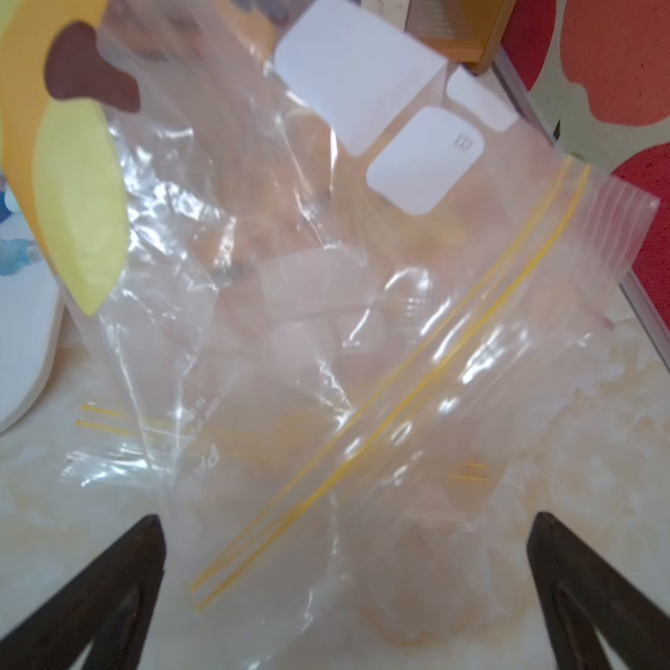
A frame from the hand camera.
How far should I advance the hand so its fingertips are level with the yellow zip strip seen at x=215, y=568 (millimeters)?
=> 30mm.
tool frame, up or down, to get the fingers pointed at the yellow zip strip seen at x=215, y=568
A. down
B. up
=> A.
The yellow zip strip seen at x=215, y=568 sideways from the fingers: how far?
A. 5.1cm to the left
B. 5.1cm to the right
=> A.
